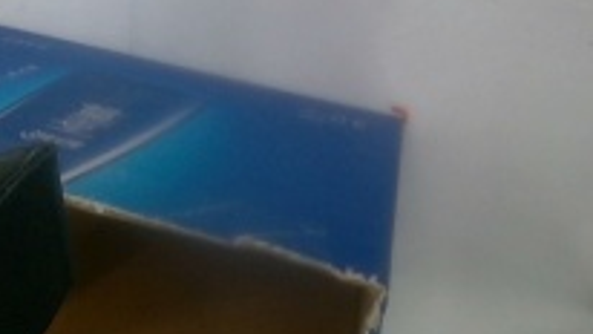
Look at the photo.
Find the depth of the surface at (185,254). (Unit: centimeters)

34.6 centimeters

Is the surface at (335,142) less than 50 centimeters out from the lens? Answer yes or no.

Yes

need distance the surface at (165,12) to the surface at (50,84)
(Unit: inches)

3.2 inches

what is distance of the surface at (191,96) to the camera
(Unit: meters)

0.296 meters

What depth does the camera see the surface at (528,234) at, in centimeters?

33.9 centimeters

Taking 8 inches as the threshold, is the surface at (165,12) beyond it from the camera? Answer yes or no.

Yes

